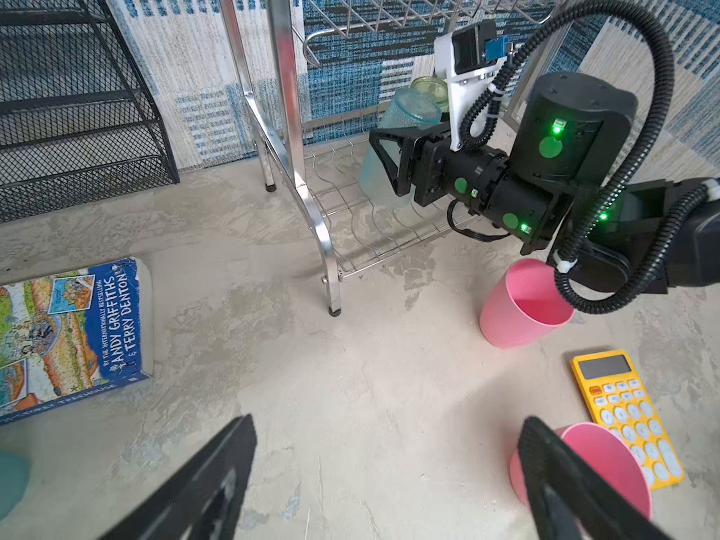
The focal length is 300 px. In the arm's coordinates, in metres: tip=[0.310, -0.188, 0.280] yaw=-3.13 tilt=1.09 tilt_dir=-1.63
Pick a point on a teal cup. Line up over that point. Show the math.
Teal cup: at (407, 115)
Where the gripper would land: (348, 473)
Gap right in the picture ≈ 0.042 m
Gap up in the picture ≈ 0.308 m
Picture right, in the arm's axes = (cos(yaw), sin(yaw)) = (cos(-3.13), sin(-3.13)) = (-1.000, -0.012)
Picture up, in the arm's axes = (-sin(yaw), cos(yaw)) = (0.012, -1.000)
Move = gap right · picture right + gap up · picture up = 0.042 · (-1.000, -0.012) + 0.308 · (0.012, -1.000) = (-0.038, -0.309) m
Goal = tip + move = (0.310, -0.188) + (-0.038, -0.309) = (0.272, -0.497) m
Distance to move = √((-0.038)² + (-0.309)²) = 0.311 m
Lined up before moving (within 0.02 m)? 0.311 ≥ 0.02, so no
